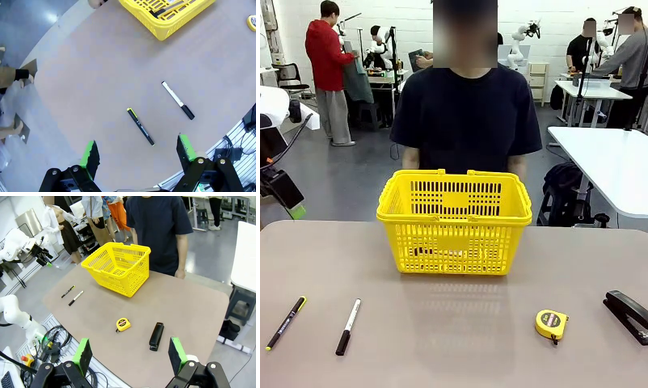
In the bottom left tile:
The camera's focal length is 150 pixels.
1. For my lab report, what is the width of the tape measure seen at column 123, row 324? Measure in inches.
2.5in.
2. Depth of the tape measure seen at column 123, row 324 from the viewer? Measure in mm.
667mm.
